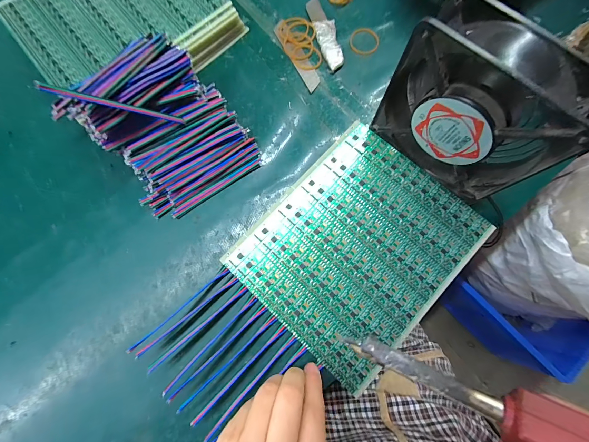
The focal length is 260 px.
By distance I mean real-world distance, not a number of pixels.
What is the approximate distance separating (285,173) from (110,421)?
0.262 meters

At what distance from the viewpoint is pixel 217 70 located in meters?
0.288

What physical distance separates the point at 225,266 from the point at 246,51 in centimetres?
23.6

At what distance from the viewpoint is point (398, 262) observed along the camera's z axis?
0.782 ft

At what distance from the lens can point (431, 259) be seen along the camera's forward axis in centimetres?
23.9

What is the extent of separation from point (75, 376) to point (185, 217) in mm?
164

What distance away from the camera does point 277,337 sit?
0.742ft

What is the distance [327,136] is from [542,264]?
560 mm

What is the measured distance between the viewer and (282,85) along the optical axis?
283 mm

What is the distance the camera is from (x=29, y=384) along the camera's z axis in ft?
0.732

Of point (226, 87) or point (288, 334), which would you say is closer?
point (288, 334)

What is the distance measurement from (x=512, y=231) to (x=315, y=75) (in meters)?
0.570

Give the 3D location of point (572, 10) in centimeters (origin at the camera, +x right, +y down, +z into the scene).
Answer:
(31.1, -23.5, 29.5)

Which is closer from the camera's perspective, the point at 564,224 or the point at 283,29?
the point at 283,29

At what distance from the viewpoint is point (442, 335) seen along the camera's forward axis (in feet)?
2.878

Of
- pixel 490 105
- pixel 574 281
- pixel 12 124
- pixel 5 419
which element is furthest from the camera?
pixel 574 281

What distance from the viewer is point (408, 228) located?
0.244 metres

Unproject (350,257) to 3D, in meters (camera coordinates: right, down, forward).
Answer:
(0.051, 0.033, 0.241)

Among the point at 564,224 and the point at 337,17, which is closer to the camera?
the point at 337,17

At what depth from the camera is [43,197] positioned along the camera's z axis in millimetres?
261

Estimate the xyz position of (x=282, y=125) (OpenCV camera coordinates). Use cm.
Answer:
(-1.2, -9.8, 27.1)

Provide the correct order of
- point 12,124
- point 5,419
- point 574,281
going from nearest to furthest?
1. point 5,419
2. point 12,124
3. point 574,281

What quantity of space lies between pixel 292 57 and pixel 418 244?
0.774ft
